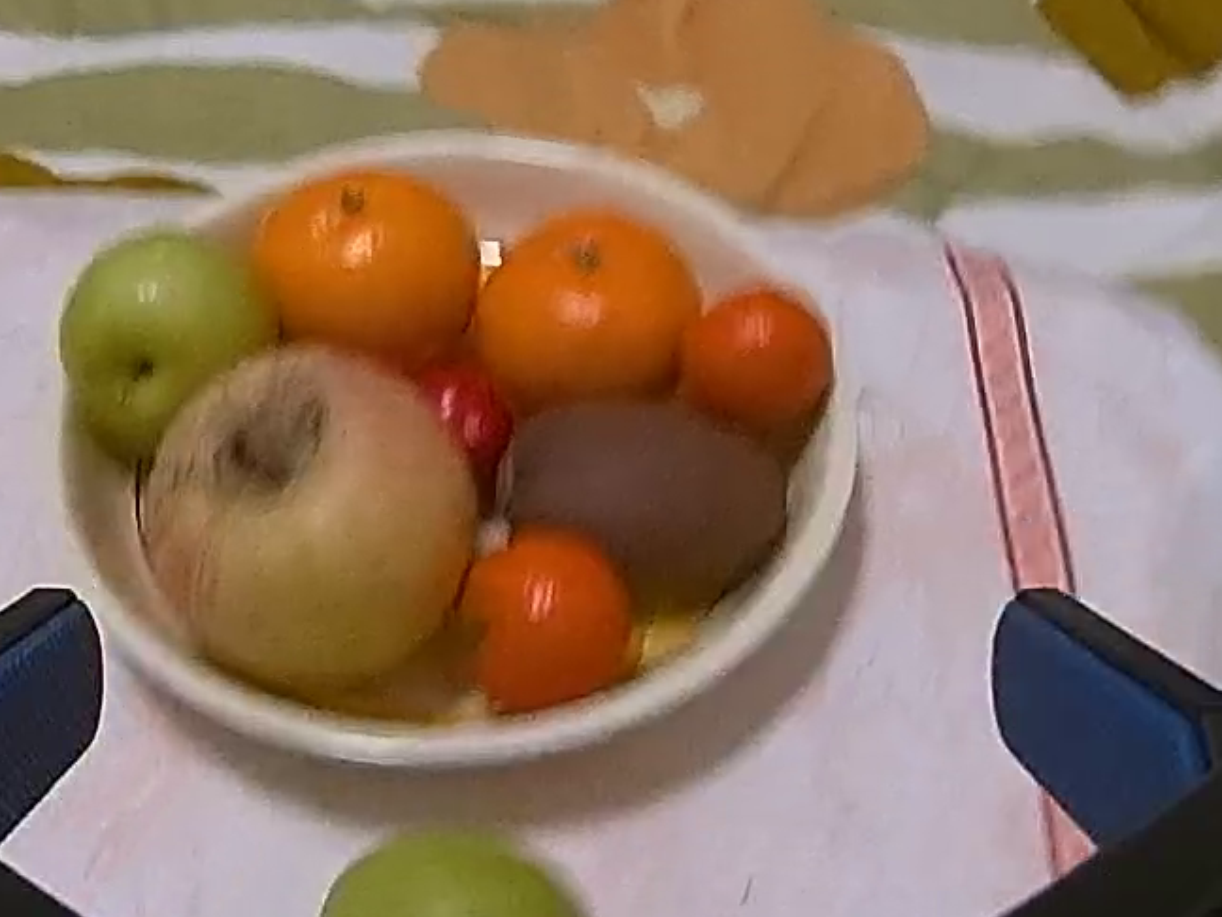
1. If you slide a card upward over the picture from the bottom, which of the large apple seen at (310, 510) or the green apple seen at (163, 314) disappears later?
the green apple
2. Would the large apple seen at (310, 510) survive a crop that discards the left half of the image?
no
